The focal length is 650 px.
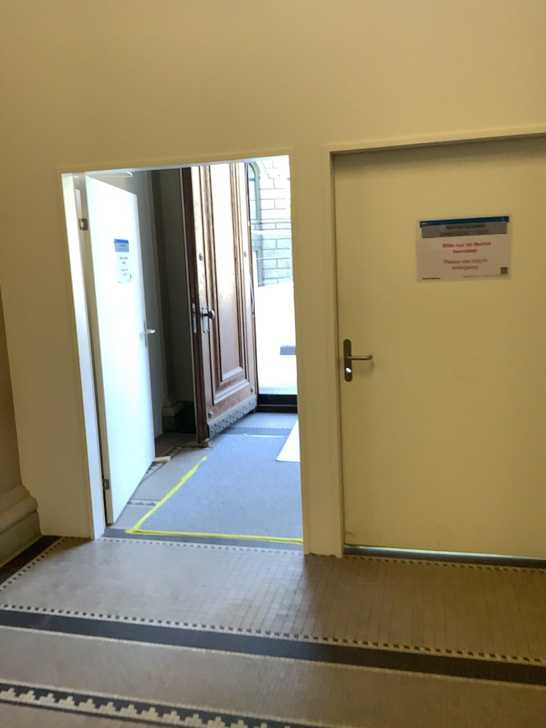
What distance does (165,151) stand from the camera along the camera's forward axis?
322 cm

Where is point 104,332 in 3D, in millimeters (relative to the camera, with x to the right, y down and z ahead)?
(-980, -181, 3775)

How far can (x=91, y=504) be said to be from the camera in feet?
12.1

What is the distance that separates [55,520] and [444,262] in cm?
256

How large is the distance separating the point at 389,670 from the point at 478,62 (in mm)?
2508

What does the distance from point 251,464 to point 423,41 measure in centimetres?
302

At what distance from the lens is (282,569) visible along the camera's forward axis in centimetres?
324

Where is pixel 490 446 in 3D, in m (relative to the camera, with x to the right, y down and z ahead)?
(1.06, 0.40, 3.19)

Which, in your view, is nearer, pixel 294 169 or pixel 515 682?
pixel 515 682

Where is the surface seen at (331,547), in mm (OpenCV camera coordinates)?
(299, 942, 3379)

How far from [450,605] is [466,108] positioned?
7.11 ft

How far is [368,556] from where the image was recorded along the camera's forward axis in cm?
337

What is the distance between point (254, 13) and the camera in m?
3.00

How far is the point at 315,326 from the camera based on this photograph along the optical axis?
10.4ft

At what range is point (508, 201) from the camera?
9.75ft

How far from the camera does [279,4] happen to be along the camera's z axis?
117 inches

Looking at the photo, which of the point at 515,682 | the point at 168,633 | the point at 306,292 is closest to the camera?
the point at 515,682

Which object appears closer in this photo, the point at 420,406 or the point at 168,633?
the point at 168,633

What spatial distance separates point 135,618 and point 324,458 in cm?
115

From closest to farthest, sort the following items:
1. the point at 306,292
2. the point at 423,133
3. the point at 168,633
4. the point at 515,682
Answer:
the point at 515,682 → the point at 168,633 → the point at 423,133 → the point at 306,292

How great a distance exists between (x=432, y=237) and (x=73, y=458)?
226 cm

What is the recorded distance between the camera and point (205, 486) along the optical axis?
14.4ft
